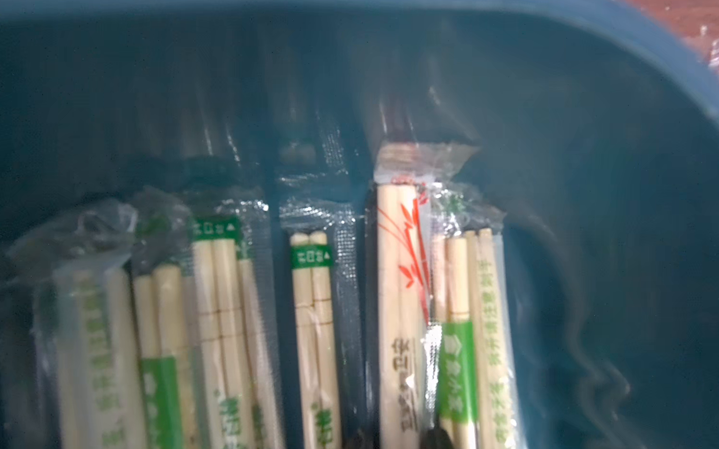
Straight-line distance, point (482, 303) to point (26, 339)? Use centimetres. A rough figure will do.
11 centimetres
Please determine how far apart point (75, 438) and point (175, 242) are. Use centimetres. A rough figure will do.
5 centimetres
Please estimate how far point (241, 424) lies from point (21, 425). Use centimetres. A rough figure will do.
5 centimetres
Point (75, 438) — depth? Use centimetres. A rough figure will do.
8 centimetres
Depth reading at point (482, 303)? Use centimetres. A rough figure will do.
9 centimetres
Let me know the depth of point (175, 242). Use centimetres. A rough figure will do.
8 centimetres
